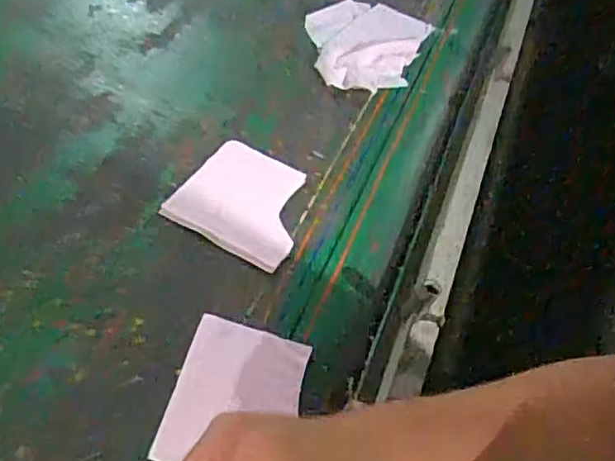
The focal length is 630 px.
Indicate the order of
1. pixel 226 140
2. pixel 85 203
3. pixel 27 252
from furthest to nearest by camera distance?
pixel 226 140 > pixel 85 203 > pixel 27 252

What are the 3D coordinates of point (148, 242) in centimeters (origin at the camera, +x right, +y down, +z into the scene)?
(-17.2, 1.3, 67.5)

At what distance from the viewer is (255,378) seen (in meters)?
0.59

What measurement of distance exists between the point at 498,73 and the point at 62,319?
0.79 metres

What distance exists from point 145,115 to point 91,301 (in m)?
0.30

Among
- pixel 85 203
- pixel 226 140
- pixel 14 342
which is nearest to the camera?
pixel 14 342

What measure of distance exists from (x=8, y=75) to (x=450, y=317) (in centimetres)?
65.9

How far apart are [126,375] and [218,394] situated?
88 mm

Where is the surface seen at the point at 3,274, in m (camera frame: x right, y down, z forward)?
(-0.309, 0.046, 0.621)

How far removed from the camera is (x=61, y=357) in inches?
22.93

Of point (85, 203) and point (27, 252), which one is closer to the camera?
point (27, 252)

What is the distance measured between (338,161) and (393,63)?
260mm

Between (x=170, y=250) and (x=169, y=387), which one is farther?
(x=170, y=250)

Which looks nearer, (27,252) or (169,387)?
(169,387)

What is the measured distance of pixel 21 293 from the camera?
2.003ft

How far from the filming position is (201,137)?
0.81m

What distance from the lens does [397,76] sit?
1.01 m

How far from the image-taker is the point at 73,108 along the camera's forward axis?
0.81m

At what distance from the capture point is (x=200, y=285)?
65.7cm

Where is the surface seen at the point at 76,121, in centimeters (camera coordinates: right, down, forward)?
(-29.8, -14.0, 78.9)

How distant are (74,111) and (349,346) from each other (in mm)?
467

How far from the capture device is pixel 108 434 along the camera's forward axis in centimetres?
54.3

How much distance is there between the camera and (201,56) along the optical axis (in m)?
0.96
